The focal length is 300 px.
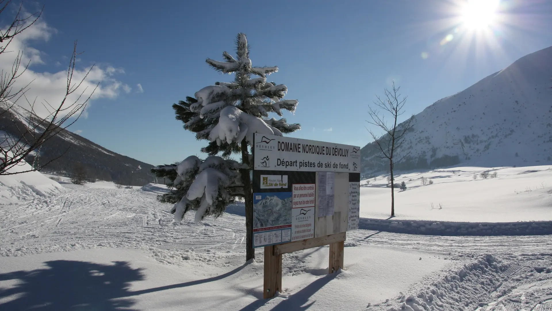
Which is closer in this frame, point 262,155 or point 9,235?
point 262,155

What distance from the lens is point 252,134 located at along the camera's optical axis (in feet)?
24.1

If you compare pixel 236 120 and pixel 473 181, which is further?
pixel 473 181

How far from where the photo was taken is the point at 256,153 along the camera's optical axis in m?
5.34

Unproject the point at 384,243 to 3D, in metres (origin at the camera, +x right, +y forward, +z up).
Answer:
(3.74, 10.38, -3.05)

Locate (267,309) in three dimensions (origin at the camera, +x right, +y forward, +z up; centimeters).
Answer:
(-14, 504, -258)

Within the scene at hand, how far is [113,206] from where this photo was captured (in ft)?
66.4

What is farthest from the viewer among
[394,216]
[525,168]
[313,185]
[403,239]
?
[525,168]

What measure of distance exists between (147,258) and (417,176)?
199 feet

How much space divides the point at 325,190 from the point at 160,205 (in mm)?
18099

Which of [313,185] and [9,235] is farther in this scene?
[9,235]

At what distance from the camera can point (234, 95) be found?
310 inches

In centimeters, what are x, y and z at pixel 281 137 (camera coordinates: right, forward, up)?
(10, 580, 35)

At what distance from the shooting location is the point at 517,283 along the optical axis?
6242 mm

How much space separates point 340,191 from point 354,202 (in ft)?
2.54

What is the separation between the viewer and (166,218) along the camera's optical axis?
1636 centimetres

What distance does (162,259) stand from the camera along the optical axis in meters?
8.38

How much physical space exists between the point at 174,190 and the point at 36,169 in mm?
5206

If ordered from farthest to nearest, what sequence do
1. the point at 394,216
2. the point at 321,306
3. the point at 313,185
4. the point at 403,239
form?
the point at 394,216 → the point at 403,239 → the point at 313,185 → the point at 321,306

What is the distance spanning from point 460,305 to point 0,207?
23.3m

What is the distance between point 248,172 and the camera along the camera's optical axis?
343 inches

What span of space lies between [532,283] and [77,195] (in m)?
29.3

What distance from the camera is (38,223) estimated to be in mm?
14094
